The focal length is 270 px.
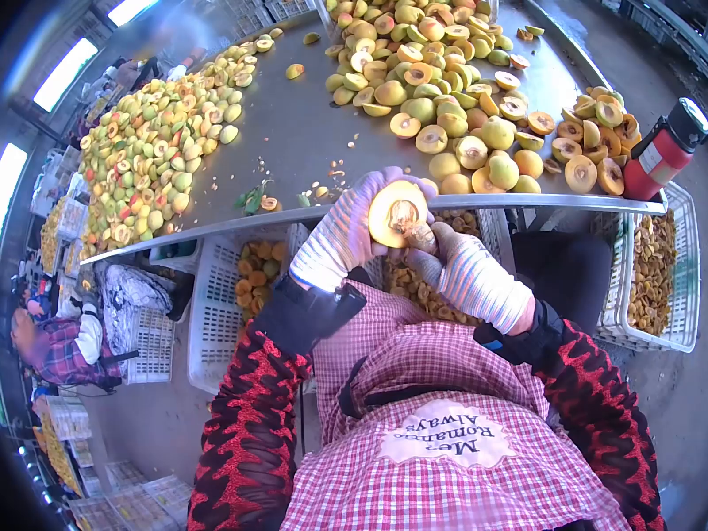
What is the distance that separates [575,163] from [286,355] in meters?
0.548

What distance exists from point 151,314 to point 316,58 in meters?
1.220

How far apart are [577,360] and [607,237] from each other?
0.697m

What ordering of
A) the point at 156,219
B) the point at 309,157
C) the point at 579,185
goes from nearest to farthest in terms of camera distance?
the point at 579,185, the point at 309,157, the point at 156,219

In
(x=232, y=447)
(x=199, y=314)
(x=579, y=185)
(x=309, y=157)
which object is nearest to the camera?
(x=232, y=447)

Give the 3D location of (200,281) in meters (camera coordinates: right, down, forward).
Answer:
(-0.493, 0.048, 0.774)

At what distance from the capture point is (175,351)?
1.061 m

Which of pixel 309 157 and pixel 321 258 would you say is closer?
pixel 321 258

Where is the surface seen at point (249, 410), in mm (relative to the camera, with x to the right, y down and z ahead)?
(-106, 139, 226)

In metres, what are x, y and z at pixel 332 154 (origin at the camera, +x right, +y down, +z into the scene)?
(-0.050, -0.238, 0.552)

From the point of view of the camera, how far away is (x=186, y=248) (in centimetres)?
81.7

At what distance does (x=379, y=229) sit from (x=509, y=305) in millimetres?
145

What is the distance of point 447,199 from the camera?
399 millimetres

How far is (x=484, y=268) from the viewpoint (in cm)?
23.3

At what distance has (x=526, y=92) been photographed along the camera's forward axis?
0.466 m

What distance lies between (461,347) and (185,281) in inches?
47.73

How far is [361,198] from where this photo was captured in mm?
250

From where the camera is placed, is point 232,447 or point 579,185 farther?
point 579,185

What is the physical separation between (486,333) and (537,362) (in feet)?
0.232

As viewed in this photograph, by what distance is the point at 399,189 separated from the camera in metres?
0.262

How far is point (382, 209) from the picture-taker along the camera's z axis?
26.1 cm

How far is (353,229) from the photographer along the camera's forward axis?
0.257 metres
